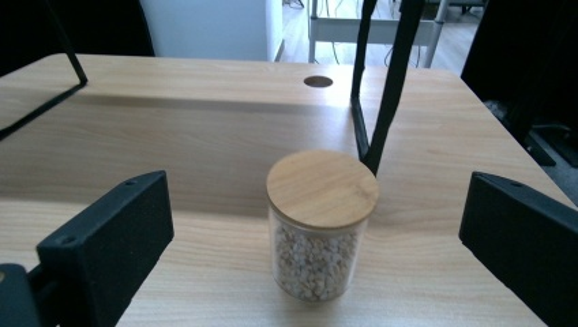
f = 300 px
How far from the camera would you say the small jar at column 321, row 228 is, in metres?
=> ~0.139 metres
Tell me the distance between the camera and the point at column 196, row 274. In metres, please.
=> ~0.204 metres
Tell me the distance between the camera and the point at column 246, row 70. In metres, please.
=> ~0.492 metres
